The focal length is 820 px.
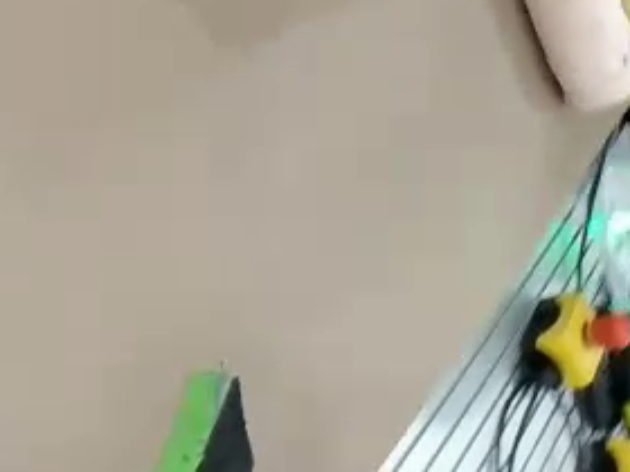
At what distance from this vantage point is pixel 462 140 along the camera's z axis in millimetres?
526

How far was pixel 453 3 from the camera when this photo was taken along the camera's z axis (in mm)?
535

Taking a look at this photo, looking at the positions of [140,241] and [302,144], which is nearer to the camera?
[140,241]

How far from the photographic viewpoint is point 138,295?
33.1cm

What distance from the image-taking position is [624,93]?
24.01 inches

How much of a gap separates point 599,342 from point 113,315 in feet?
2.05

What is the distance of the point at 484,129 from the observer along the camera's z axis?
21.73 inches

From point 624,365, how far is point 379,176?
24.76 inches

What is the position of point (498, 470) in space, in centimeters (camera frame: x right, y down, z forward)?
(17.5, 23.6, 77.6)

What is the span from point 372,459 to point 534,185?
0.27 metres

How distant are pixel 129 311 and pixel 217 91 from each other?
11.1 cm

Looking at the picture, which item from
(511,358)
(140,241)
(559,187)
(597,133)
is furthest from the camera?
(511,358)

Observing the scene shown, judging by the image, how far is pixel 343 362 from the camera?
1.374 ft

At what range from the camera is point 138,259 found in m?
0.33

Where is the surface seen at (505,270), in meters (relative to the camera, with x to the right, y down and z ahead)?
(0.129, 0.025, 0.548)

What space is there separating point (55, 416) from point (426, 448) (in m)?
0.46

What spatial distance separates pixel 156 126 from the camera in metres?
0.35

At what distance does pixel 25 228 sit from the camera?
11.62 inches

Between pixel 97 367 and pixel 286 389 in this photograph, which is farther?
pixel 286 389

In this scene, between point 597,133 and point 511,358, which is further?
point 511,358

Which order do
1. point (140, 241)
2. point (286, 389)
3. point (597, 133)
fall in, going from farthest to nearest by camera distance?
point (597, 133) > point (286, 389) > point (140, 241)

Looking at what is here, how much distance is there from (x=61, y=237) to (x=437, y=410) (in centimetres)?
48.8

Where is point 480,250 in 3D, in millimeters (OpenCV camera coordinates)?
(108, 10, 528)
